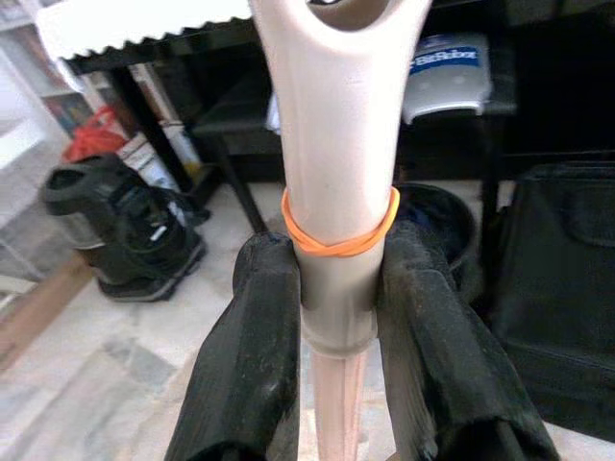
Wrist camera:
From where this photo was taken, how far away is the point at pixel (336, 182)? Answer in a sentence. The distance between the lens and the point at pixel (336, 182) is 6.8 cm.
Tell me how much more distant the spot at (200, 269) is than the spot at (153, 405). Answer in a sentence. Depth-wise, the spot at (200, 269) exceeds the spot at (153, 405) by 29.2 cm.
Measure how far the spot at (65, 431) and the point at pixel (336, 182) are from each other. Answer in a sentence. The straight-line distance between the spot at (65, 431) and the point at pixel (336, 182) is 115.9 cm.
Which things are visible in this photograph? A pale tube-like object, an orange band, dark gripper fingers, a dark shoe or boot, a dark table and a black bag-like item are visible.
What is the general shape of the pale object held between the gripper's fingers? Long and roughly cylindrical
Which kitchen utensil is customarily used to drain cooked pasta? A colander
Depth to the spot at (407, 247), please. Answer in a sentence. Looking through the camera, the spot at (407, 247) is about 8.2 cm away.
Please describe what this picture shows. A gripper with two dark fingers holds a pale, tube-like object with an orange band around it, above a light floor with a dark shoe or boot, a dark table and other items in the background.
